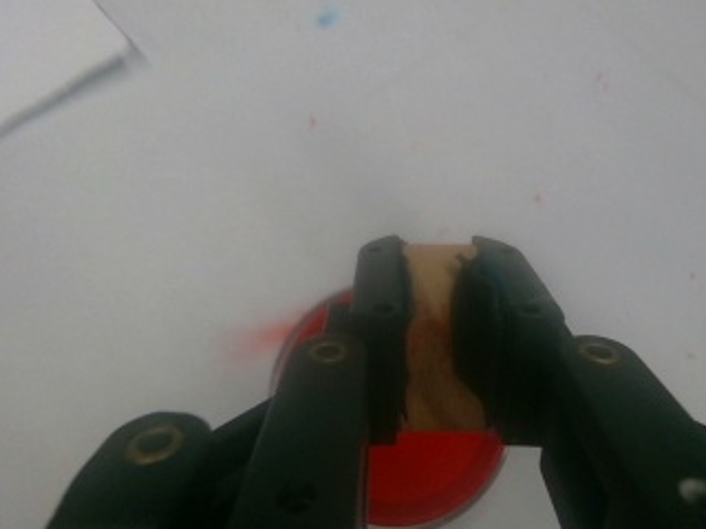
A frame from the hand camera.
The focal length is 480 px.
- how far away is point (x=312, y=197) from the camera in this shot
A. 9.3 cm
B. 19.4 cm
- B. 19.4 cm
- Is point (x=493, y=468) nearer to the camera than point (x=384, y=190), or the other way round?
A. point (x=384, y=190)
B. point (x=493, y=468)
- B. point (x=493, y=468)
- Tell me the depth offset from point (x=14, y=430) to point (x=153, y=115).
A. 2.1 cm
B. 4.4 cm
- B. 4.4 cm
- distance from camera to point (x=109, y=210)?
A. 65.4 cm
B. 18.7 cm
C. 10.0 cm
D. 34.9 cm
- B. 18.7 cm
